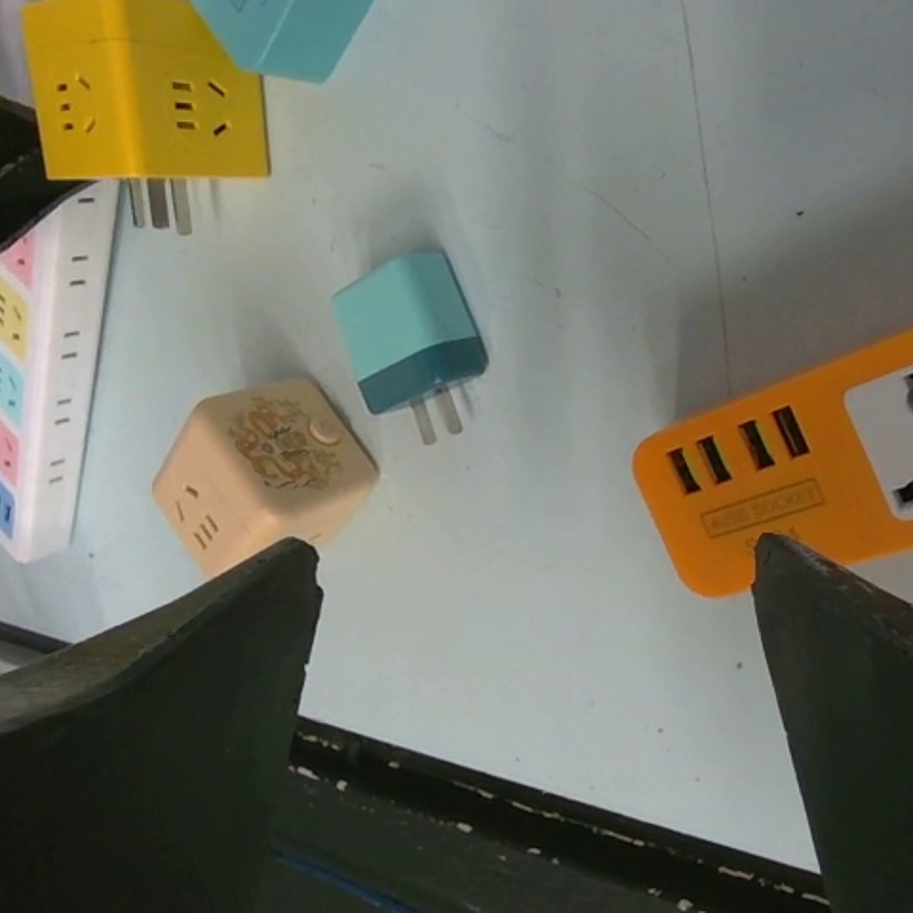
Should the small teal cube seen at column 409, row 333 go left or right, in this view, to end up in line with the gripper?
Right

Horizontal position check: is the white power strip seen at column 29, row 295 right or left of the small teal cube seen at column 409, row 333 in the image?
Left

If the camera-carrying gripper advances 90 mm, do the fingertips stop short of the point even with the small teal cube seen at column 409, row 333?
Yep

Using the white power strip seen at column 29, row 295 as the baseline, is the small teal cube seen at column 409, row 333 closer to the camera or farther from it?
Closer

